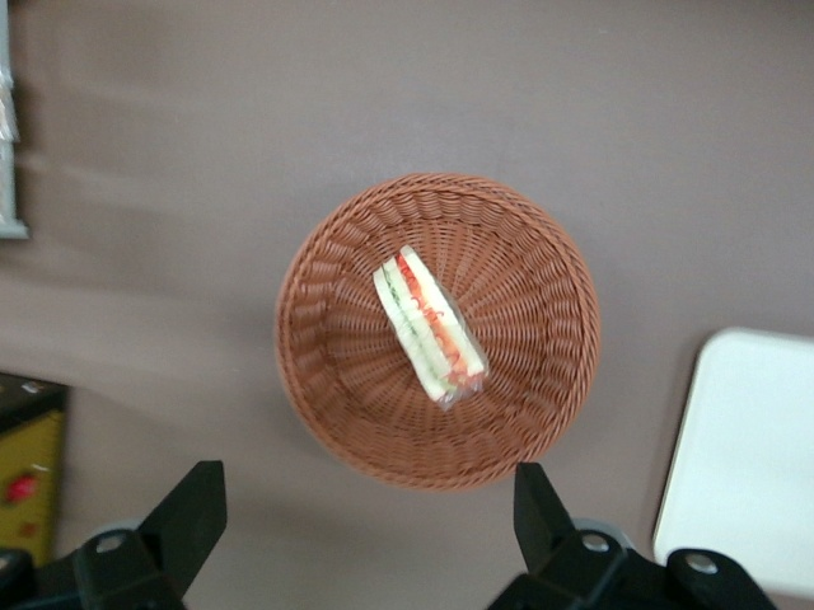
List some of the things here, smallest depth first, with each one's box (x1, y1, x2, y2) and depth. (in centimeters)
1. wrapped sandwich: [373, 245, 488, 410], 38.2 cm
2. yellow and black box: [0, 372, 69, 566], 46.4 cm
3. light gray plastic object: [0, 0, 28, 239], 47.1 cm
4. brown wicker basket: [277, 174, 599, 489], 47.7 cm
5. white plastic tray: [654, 329, 814, 597], 51.7 cm

